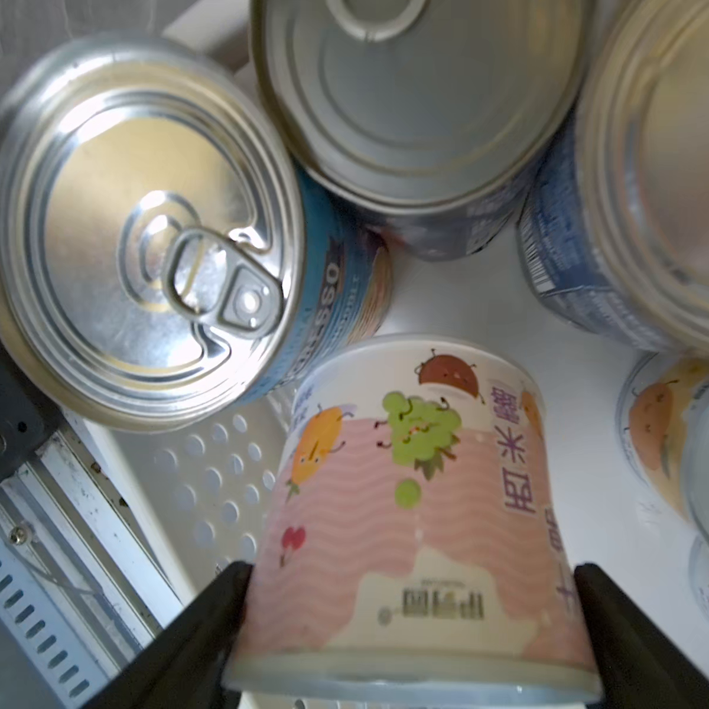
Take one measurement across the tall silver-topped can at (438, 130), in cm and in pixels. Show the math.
Real span ≈ 6.3 cm
Edges: (281, 130), (555, 130)
Apparent span = 555 − 281 = 274 px
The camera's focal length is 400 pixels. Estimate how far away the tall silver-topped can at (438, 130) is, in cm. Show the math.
Depth = focal length × real span / apparent span = 400 × 6.3 / 274 = 9.2 cm
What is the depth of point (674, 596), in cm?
19.4
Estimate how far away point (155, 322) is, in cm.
10.2
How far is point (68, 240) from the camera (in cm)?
10.2
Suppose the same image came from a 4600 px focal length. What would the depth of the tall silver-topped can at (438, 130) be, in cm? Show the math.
Depth = focal length × real span / apparent span = 4600 × 6.3 / 274 = 105.8 cm
